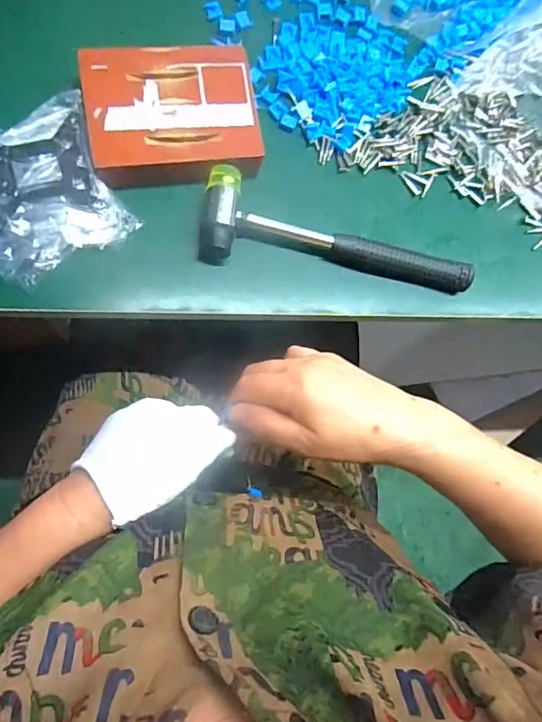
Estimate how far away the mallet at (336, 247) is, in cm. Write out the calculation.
Edges: (198, 235), (473, 268)
True span ≈ 23.9 cm
Span in the image = √((473 - 198)² + (268 - 235)²) = 277 px
Focal length ≈ 470 px
Depth = focal length × true span / span in the image = 470 × 23.9 / 277 = 40.6 cm
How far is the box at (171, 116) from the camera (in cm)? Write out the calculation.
Edges: (85, 117), (259, 117)
True span ≈ 14.5 cm
Span in the image = 259 - 85 = 174 px
Depth = focal length × true span / span in the image = 470 × 14.5 / 174 = 39.2 cm
